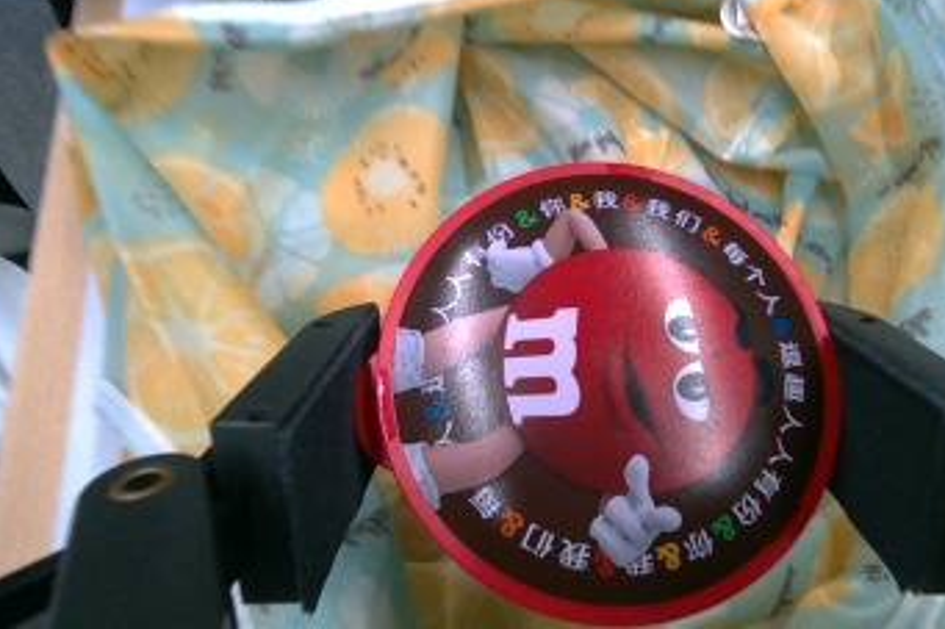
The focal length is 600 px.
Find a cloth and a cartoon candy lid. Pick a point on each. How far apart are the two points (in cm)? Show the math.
Cloth: pixel (295, 123), depth ≈ 18.9 cm
Cartoon candy lid: pixel (608, 378), depth ≈ 8.1 cm
Offset in the image plane ≈ 10.8 cm
Depth offset = 18.9 - 8.1 = 10.8 cm
Straight-line distance = sqrt(offset in the image plane^2 + depth offset^2) = sqrt(10.8^2 + 10.8^2) = 15.3 cm
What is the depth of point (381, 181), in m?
0.177
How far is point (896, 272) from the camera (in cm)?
16.4
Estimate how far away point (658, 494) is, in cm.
7.9
